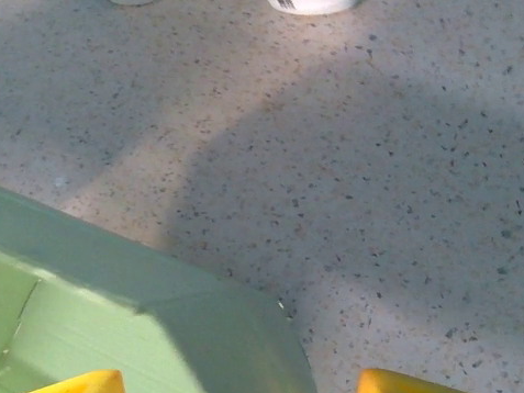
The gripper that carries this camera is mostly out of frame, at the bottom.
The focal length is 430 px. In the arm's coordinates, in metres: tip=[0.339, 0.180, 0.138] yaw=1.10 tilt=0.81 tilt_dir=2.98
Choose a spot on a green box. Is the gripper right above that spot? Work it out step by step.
Green box: at (47, 329)
Where the gripper would land: (320, 378)
Gap right in the picture ≈ -0.154 m
Gap up in the picture ≈ 0.027 m
Picture right, in the arm's axes = (cos(yaw), sin(yaw)) = (cos(1.10), sin(1.10)) = (0.454, 0.891)
Picture up, in the arm's axes = (-sin(yaw), cos(yaw)) = (-0.891, 0.454)
Move = gap right · picture right + gap up · picture up = -0.154 · (0.454, 0.891) + 0.027 · (-0.891, 0.454) = (-0.094, -0.125) m
Target = tip + move = (0.339, 0.180) + (-0.094, -0.125) = (0.245, 0.055) m
Length of the move = √((-0.094)² + (-0.125)²) = 0.156 m
Lined up (within 0.02 m)? 0.156 ≥ 0.02, so no
